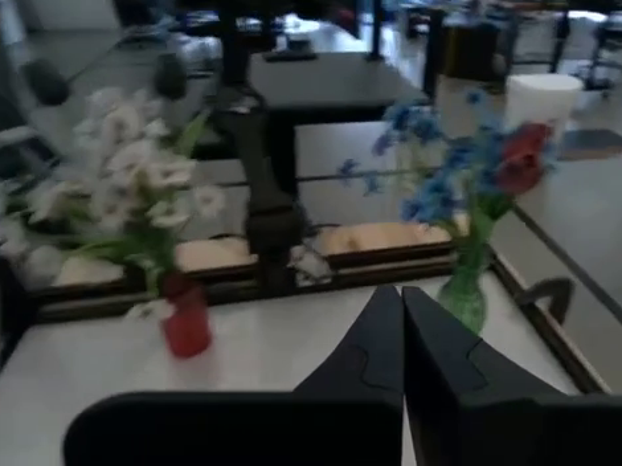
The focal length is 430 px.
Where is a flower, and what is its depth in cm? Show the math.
Position in the image: (168, 213)
Edge pixels: (150, 217), (189, 209)
Size in pixels = √((189 - 150)² + (217 - 209)²) = 40 px
True size ≈ 3.5 cm
Distance = focal length · true size / size in pixels = 430 · 3.5 / 40 = 37.6 cm
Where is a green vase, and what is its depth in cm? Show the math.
Position in the image: (459, 294)
Edge pixels: (441, 288), (481, 288)
Size in pixels = 481 - 441 = 40 px
True size ≈ 5.3 cm
Distance = focal length · true size / size in pixels = 430 · 5.3 / 40 = 57.0 cm
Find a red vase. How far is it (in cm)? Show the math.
Position in the image: (187, 331)
Edge pixels: (170, 317), (206, 312)
Size in pixels = √((206 - 170)² + (317 - 312)²) = 36 px
True size ≈ 4.5 cm
Distance = focal length · true size / size in pixels = 430 · 4.5 / 36 = 53.8 cm
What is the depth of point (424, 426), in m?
0.078
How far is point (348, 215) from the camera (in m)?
2.371
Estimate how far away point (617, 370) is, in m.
1.601
